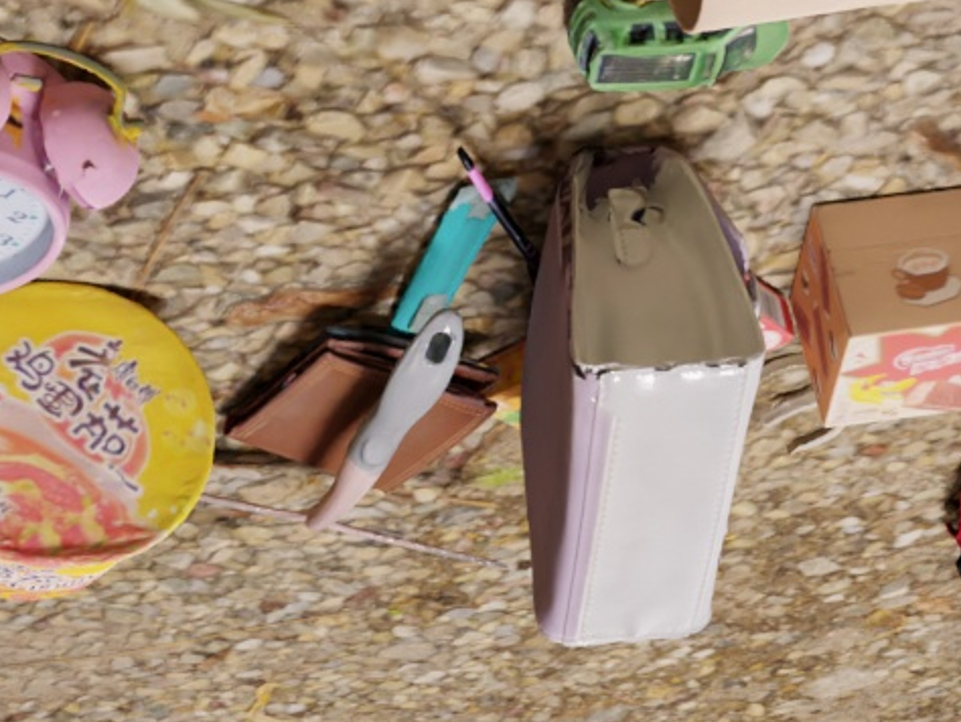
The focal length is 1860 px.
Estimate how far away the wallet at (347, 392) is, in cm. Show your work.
Edge pixels: (225, 435), (497, 373)
True size ~ 14.4 cm
Size in pixels = sqrt((497 - 225)**2 + (435 - 373)**2) = 279 px
Distance = focal length * true size / size in pixels = 1860 * 14.4 / 279 = 96.0 cm
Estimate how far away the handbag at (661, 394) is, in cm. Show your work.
Edge pixels: (645, 147), (645, 641)
True size ~ 22.6 cm
Size in pixels = 641 - 147 = 494 px
Distance = focal length * true size / size in pixels = 1860 * 22.6 / 494 = 85.1 cm
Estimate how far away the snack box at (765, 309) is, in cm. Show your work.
Edge pixels: (491, 392), (792, 309)
True size ~ 16.2 cm
Size in pixels = sqrt((792 - 491)**2 + (392 - 309)**2) = 312 px
Distance = focal length * true size / size in pixels = 1860 * 16.2 / 312 = 96.6 cm
